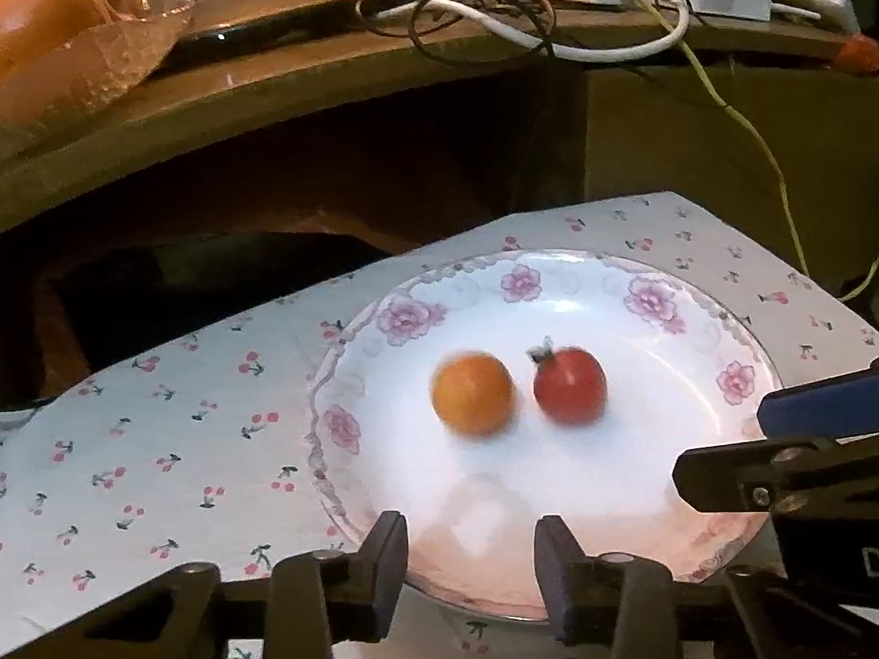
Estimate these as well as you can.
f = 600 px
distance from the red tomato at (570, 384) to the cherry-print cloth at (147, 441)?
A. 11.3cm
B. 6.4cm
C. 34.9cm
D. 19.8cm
D
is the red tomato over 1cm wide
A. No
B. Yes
B
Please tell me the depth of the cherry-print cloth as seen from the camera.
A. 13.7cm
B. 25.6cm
B
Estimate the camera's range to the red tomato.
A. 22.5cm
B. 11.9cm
A
